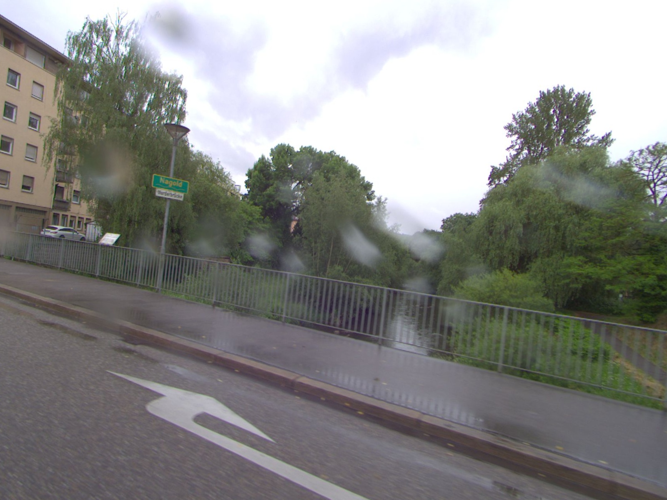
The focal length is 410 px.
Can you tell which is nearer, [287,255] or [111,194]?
[111,194]

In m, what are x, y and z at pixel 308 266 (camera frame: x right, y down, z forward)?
(-2.81, 1.84, 45.79)

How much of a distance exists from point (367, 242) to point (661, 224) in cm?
2710

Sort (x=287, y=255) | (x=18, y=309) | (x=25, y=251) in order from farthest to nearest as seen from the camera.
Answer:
1. (x=287, y=255)
2. (x=25, y=251)
3. (x=18, y=309)

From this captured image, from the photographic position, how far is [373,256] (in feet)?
133

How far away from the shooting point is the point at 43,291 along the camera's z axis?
339 inches

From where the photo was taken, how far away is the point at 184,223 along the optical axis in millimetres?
33815

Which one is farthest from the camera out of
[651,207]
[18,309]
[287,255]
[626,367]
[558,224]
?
[287,255]

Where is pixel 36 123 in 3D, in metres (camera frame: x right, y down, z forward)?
(-28.43, -11.61, 38.24)

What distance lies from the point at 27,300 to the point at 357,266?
3397cm

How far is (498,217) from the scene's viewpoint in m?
48.2

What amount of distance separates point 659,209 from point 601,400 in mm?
25145

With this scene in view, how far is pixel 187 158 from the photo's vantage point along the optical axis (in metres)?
35.8

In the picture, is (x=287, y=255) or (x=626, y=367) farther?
(x=287, y=255)

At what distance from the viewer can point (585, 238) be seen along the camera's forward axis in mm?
44227

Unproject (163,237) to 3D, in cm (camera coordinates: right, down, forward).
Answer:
(-1718, -118, 4073)

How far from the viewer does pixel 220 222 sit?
41484 mm

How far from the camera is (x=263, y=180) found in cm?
7201

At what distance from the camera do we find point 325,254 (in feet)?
151

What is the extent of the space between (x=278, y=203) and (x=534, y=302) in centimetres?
4779

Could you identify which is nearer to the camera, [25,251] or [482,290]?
[25,251]

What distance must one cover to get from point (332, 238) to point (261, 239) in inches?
973

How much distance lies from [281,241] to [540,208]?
40751 millimetres
